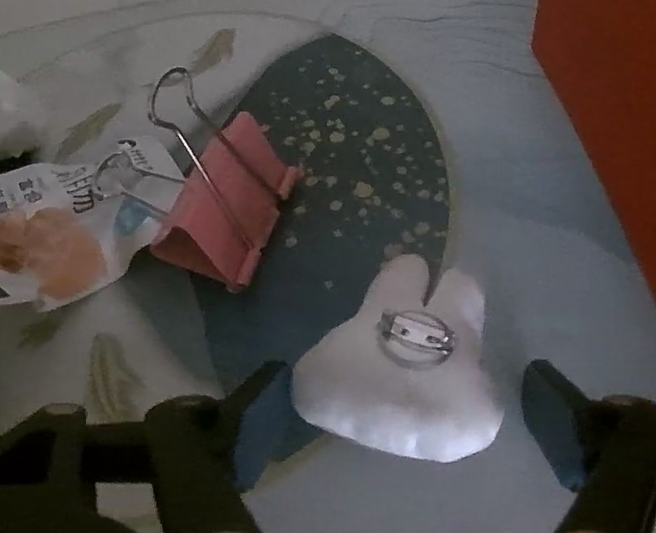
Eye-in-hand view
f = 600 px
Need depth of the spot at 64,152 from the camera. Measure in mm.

~231 mm

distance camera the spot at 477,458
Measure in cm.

~15.2 cm

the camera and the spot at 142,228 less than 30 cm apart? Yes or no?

yes

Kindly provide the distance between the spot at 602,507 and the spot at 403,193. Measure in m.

~0.156 m

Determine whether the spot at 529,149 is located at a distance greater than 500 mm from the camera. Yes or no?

no

